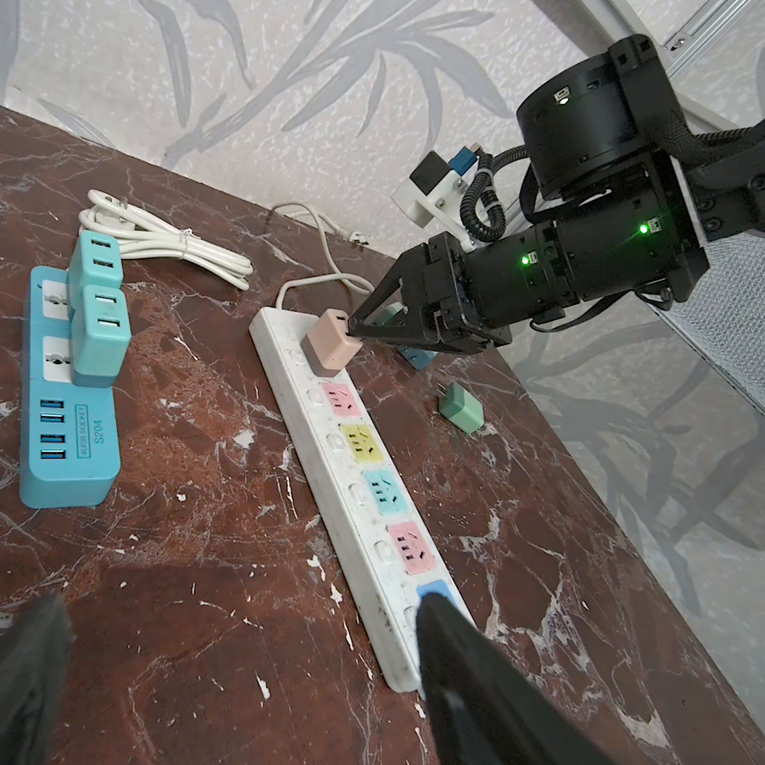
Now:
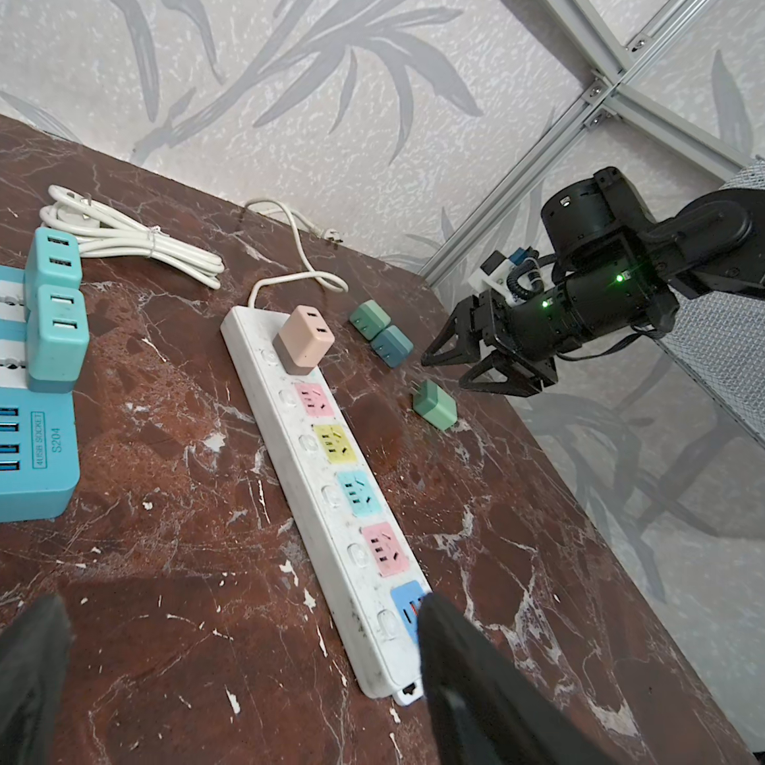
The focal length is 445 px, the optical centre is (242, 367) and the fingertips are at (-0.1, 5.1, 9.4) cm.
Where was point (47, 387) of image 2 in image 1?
[90, 382]
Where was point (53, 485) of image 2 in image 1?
[96, 474]
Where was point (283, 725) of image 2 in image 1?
[311, 712]
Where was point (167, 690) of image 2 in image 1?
[201, 673]
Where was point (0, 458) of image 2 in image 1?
[48, 447]
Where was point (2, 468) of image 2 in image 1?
[50, 457]
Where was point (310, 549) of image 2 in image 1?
[337, 546]
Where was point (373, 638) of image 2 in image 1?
[400, 633]
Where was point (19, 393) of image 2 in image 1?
[64, 387]
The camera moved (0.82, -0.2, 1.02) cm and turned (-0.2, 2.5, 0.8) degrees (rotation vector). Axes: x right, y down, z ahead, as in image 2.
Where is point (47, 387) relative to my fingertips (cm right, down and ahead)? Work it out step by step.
Same point in image 1: (90, 382)
Lens distortion: small
Corrected for the turn = (90, 382) rotated by (0.2, -2.5, -0.8) degrees = (68, 383)
Parallax in x = 68 - 47 = 21 px
Pixels from centre = 68 - 242 = -174 px
Depth = (focal length * move right - pixels from centre * move ahead) / parallax = (445 * 0.82 - (-174) * 1.02) / 21 = (364.9 - (-177.48)) / 21 = 542.38 / 21 = 25.8 cm
Right of the camera = (x - centre x) * depth / focal length = (47 - 242) * 25.8 / 445 = -11.3 cm
Down from the camera = (y - centre y) * depth / focal length = (387 - 367) * 25.8 / 445 = 1.2 cm
Offset = (right, down, depth) - fingertips = (-11.3, 1.2, 25.8) - (-0.1, 5.1, 9.4) = (-11.2, -3.9, 16.4) cm
Between the fingers? no
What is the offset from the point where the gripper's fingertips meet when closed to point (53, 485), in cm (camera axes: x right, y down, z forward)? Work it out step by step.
Same point in image 1: (96, 474)
Lens distortion: small
Corrected for the turn = (96, 474) rotated by (0.2, -2.5, -0.8) degrees = (76, 476)
Parallax in x = 76 - 53 = 23 px
Pixels from centre = 76 - 242 = -166 px
Depth = (focal length * move right - pixels from centre * move ahead) / parallax = (445 * 0.82 - (-166) * 1.02) / 23 = (364.9 - (-169.32)) / 23 = 534.22 / 23 = 23.2 cm
Right of the camera: about -9.9 cm
Down from the camera: about 5.8 cm
Offset = (right, down, depth) - fingertips = (-9.9, 5.8, 23.2) - (-0.1, 5.1, 9.4) = (-9.8, 0.7, 13.8) cm
Between the fingers? no
